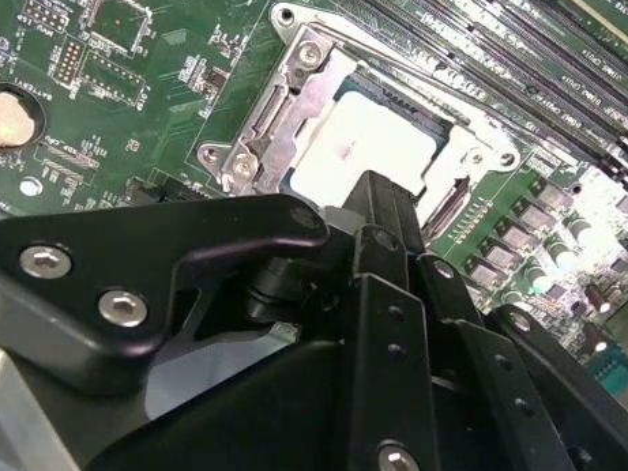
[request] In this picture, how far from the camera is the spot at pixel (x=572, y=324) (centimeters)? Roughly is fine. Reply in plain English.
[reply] Depth: 24 cm.
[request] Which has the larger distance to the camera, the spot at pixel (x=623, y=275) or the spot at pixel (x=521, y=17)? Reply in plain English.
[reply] The spot at pixel (x=623, y=275), it's more distant.
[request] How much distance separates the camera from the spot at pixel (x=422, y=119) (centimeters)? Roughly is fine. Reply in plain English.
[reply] 19 cm, roughly.
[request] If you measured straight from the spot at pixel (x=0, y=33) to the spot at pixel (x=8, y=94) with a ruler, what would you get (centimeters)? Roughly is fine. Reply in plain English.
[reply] Estimated: 2 cm.
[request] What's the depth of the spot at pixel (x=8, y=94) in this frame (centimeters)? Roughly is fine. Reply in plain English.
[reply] It's roughly 19 cm from the lens.
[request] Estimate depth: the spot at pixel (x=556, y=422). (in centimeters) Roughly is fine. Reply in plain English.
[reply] It's roughly 10 cm from the lens.
